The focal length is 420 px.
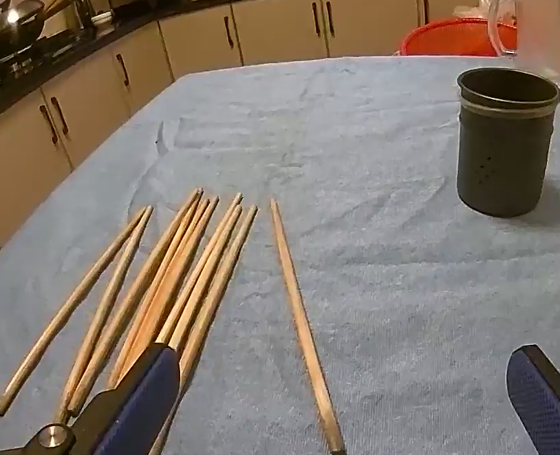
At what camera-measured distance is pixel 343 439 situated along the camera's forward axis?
19.0cm

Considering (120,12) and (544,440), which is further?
(120,12)

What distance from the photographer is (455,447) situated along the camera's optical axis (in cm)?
17.2

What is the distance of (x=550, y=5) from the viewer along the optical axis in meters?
0.411

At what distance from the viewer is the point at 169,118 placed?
59.0cm

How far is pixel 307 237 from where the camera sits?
0.322m

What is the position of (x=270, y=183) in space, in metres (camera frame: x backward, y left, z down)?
(-0.395, 0.009, -0.041)

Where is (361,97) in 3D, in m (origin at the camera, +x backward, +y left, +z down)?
(-0.524, -0.103, -0.170)

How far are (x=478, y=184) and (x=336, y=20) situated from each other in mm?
1405

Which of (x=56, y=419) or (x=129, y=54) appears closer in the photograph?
(x=56, y=419)

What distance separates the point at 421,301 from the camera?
0.251 meters

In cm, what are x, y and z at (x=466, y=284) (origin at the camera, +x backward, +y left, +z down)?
(-25.3, -12.0, 3.7)

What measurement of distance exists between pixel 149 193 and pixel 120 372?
0.724 feet

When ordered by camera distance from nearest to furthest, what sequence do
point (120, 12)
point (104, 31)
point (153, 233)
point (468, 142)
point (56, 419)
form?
point (56, 419) < point (468, 142) < point (153, 233) < point (104, 31) < point (120, 12)

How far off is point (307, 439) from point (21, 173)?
117.1cm

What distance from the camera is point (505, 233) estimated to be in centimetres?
28.2

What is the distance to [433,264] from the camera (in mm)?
274

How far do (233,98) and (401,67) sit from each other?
10.18 inches

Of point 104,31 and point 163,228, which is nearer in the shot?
point 163,228

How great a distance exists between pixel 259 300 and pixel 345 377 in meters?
0.085

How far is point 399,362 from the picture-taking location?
22.0 centimetres

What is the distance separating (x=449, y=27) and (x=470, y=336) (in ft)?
3.197

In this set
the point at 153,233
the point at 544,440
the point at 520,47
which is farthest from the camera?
the point at 520,47
